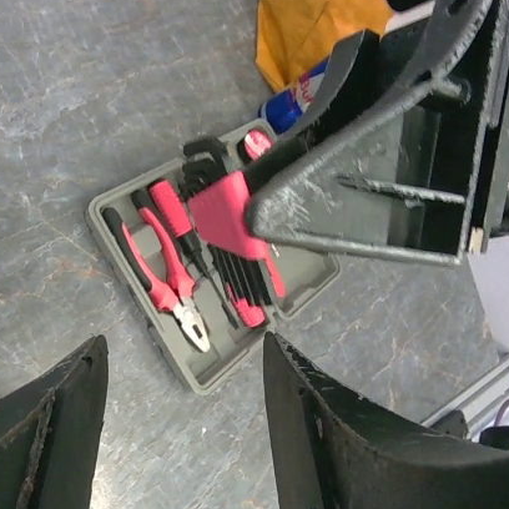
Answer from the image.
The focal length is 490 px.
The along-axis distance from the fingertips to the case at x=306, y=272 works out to 30.0cm.
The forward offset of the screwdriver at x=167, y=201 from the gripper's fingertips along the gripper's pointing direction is 27.4cm.
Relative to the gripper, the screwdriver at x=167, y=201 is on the left.
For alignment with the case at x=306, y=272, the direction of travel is right.
